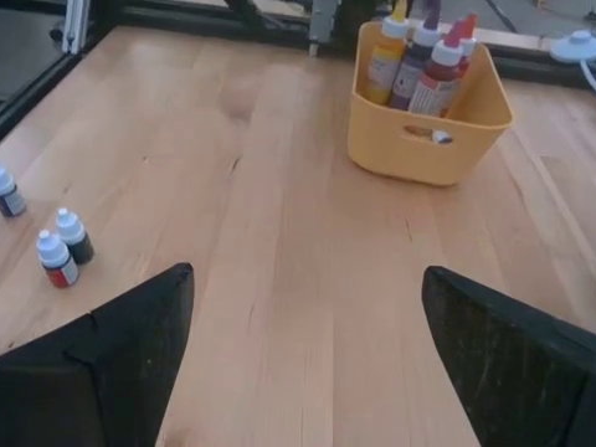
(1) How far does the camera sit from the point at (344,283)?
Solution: 12.1in
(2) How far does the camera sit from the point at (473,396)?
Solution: 3.4in
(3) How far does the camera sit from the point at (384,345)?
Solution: 10.9in
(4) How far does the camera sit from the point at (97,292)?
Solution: 10.7in
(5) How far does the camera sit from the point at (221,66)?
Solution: 20.6in
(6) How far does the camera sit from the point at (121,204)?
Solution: 13.1in
